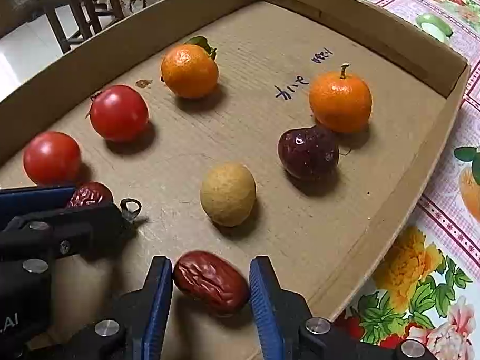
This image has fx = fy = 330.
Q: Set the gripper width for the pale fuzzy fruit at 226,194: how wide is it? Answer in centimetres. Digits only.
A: 2.4
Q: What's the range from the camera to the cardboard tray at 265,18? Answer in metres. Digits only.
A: 0.251
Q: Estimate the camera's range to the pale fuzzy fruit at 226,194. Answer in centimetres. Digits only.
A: 13.5
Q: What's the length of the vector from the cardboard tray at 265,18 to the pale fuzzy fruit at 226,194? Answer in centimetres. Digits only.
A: 19.1
